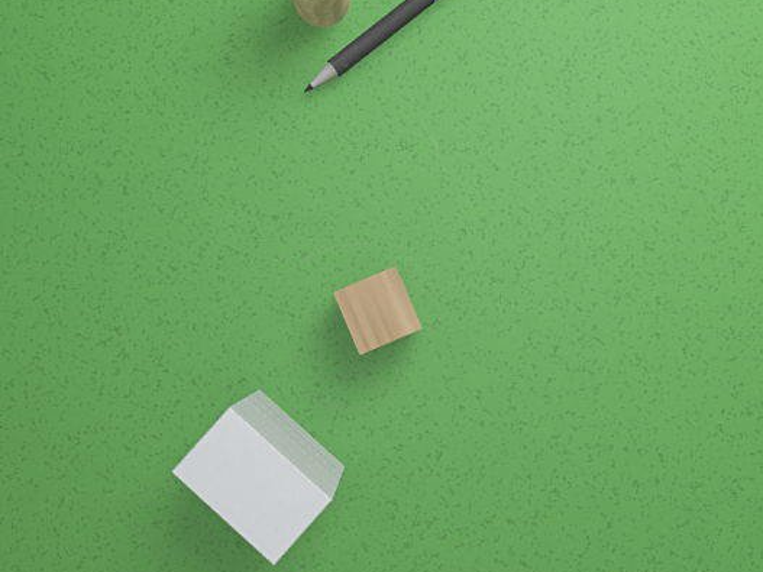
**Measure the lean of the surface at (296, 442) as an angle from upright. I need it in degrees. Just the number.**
0

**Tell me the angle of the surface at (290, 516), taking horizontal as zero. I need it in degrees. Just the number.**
0

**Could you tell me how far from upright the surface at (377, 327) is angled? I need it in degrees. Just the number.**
90

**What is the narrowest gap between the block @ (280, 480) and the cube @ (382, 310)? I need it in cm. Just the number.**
5

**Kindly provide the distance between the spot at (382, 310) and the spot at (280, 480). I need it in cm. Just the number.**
8

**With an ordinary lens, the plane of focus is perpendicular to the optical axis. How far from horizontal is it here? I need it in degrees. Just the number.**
3

